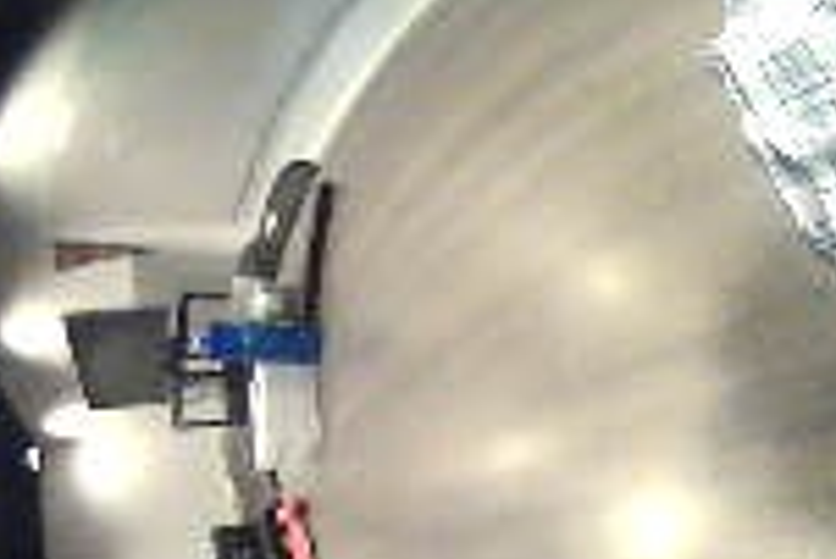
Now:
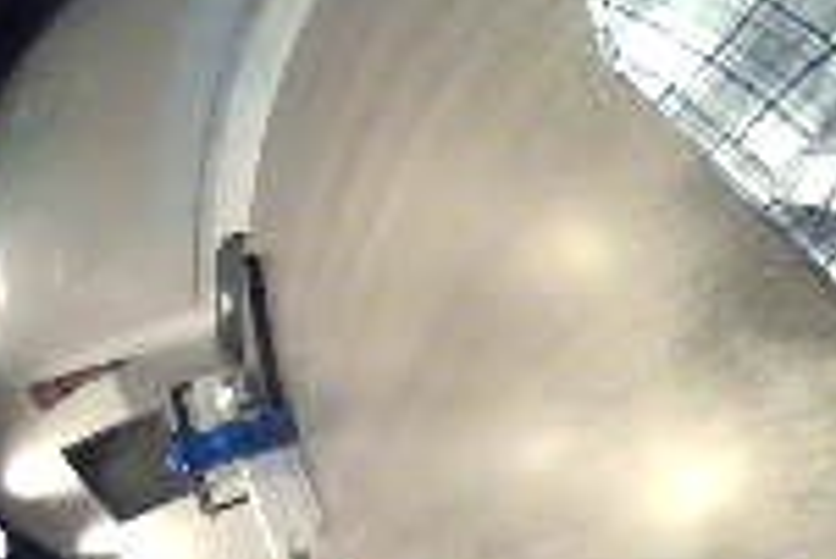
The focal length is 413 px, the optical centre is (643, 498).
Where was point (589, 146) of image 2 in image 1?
[691, 193]
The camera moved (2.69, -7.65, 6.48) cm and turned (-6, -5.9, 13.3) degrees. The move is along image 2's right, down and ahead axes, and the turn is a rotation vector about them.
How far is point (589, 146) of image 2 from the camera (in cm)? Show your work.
Match in image 1: (691, 193)
Lens distortion: too large to triangulate
Depth by eye ≈ 14.1 cm
